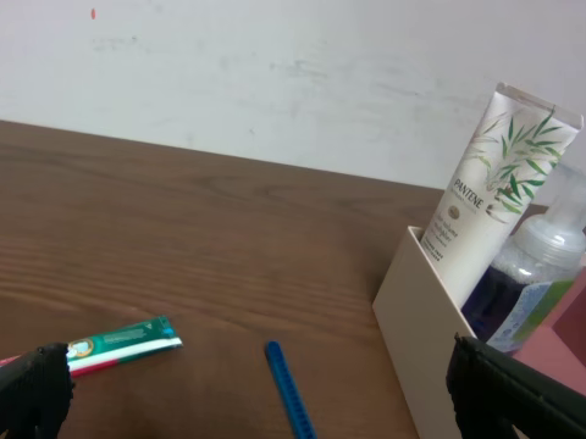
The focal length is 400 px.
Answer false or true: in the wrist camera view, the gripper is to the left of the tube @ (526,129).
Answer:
True
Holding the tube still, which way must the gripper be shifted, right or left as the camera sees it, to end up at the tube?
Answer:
Right
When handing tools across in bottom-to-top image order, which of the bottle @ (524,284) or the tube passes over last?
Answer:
The tube
